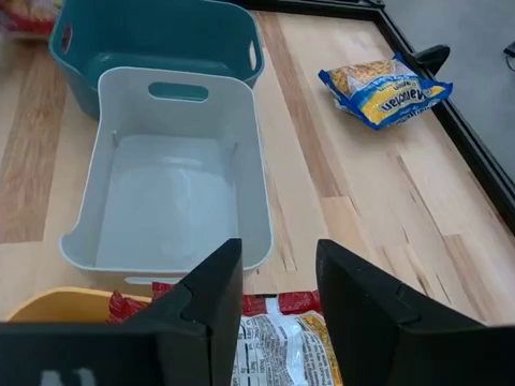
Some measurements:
The lateral offset of the blue-and-yellow Maruchan noodle packet seen at (x=382, y=92) from the gripper fingertips is 15.3 cm right.
Along the tool axis, the yellow bin seen at (x=69, y=303) sits beyond the tool tip by 7.1 cm.
To center on the teal bin seen at (x=181, y=35), the arm must translate left.
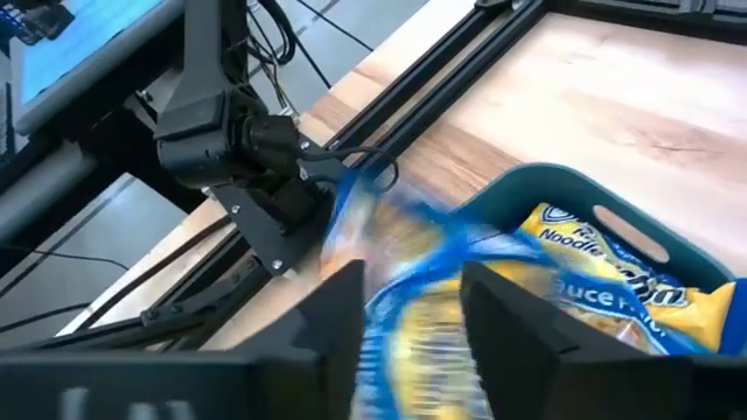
The lateral offset of the teal bin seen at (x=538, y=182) from the gripper fingertips is 8.9 cm right.
Along the tool axis, the teal bin sits beyond the tool tip by 13.4 cm.
